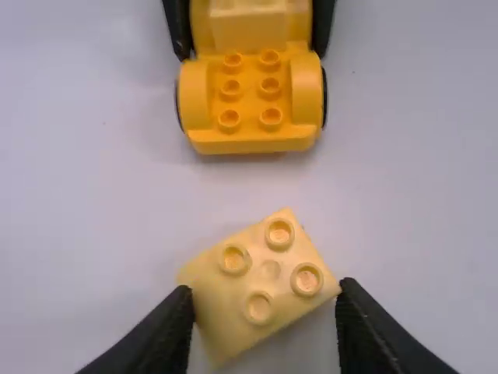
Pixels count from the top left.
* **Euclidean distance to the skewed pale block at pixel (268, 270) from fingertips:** 0.4 inches
